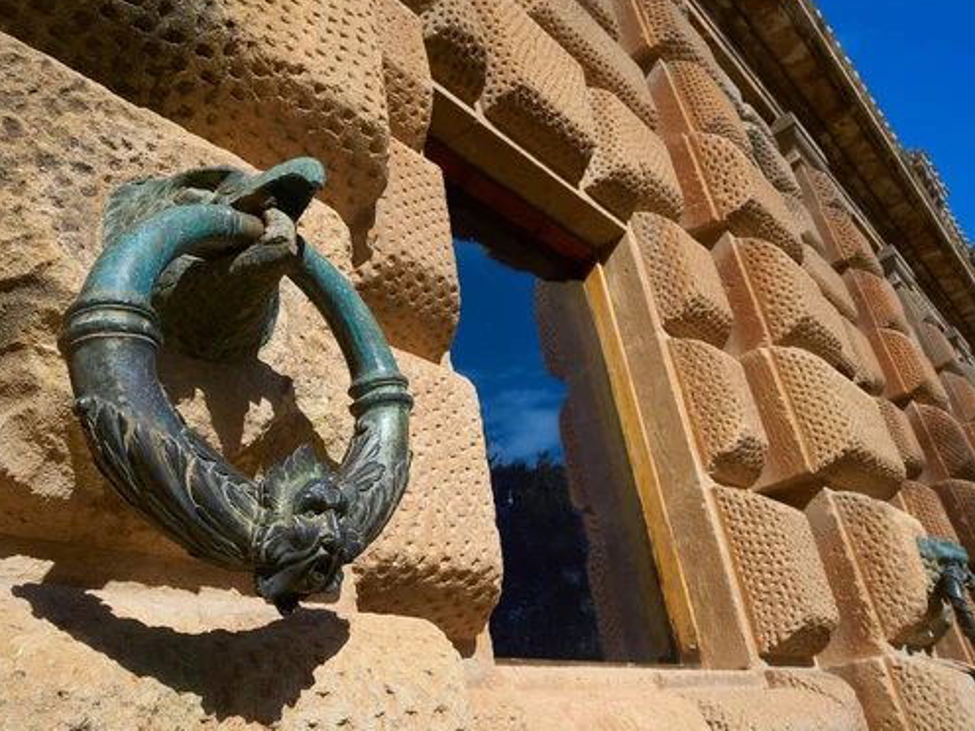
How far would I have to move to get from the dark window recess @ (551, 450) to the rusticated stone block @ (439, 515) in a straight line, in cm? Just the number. 144
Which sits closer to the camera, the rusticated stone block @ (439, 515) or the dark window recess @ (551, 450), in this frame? rusticated stone block
